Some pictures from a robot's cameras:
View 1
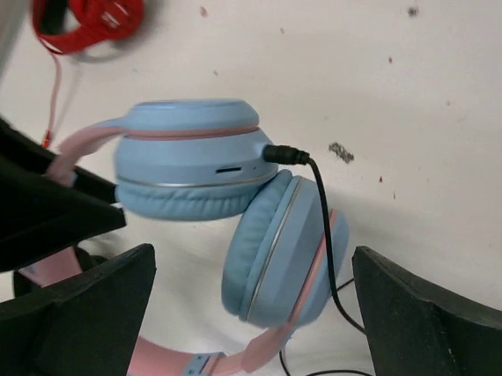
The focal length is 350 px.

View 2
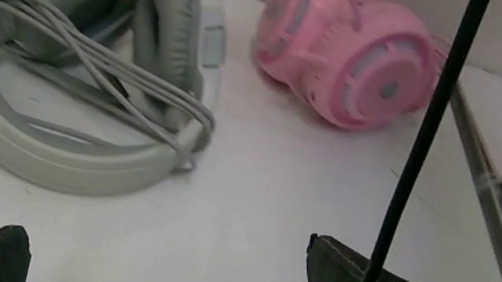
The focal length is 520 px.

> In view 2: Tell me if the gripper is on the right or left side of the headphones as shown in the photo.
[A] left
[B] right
[A]
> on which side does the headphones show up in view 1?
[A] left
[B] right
[A]
